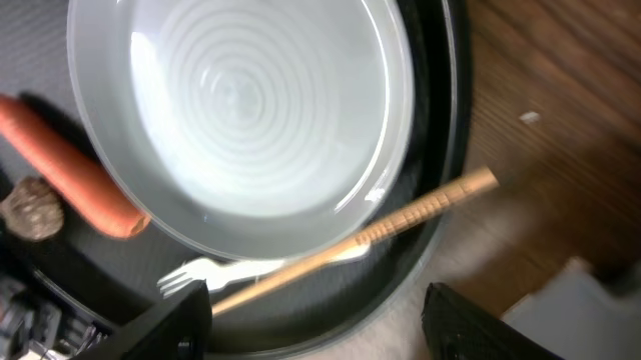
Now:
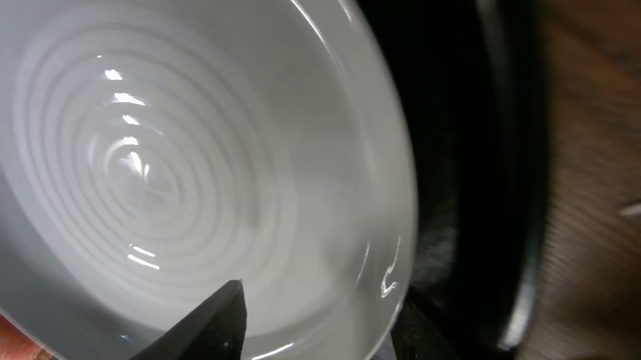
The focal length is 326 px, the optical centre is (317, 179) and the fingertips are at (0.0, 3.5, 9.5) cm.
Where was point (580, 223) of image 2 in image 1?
[497, 124]
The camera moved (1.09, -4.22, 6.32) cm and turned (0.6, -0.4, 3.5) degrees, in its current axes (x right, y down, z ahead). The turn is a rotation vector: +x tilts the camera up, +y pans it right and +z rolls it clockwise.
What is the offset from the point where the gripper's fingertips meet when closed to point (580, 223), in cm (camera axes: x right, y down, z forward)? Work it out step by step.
In image 1: (497, 124)
Lens distortion: small
Corrected for the turn = (497, 124) rotated by (-0.6, 0.4, -3.5) degrees = (496, 116)
Shift in y = 116 - 223 = -107 px
Pixels from centre = 116 - 179 = -63 px
Depth = (focal length * move down - pixels from centre * move ahead) / shift = (326 * (-4.22) - (-63) * 6.32) / (-107) = (-1375.72 - (-398.16)) / (-107) = -977.56 / (-107) = 9.1 cm
Right of the camera = (x - centre x) * depth / focal length = (580 - 317) * 9.1 / 326 = 7.3 cm
Down from the camera = (y - centre y) * depth / focal length = (223 - 179) * 9.1 / 326 = 1.2 cm
From the fingertips = (right, down, depth) - fingertips = (7.3, 1.2, 9.1) - (0.0, 3.5, 9.5) = (7.3, -2.3, -0.4) cm
Would the fingertips close on that exact spot? no
